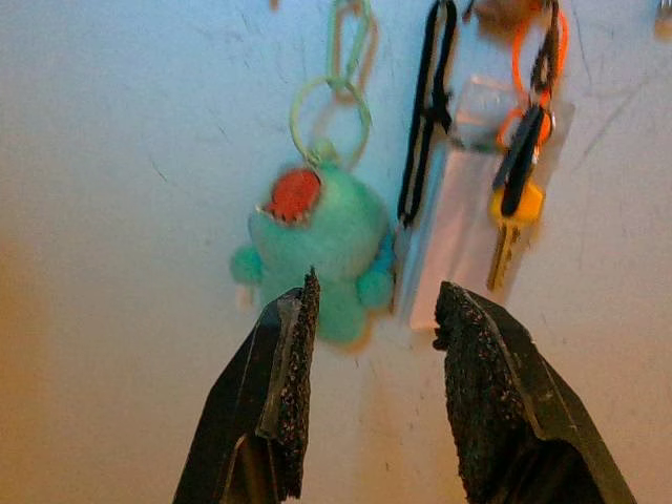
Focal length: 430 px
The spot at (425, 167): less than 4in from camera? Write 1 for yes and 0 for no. 0
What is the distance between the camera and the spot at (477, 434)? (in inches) 3.2
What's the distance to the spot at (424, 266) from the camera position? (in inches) 8.1
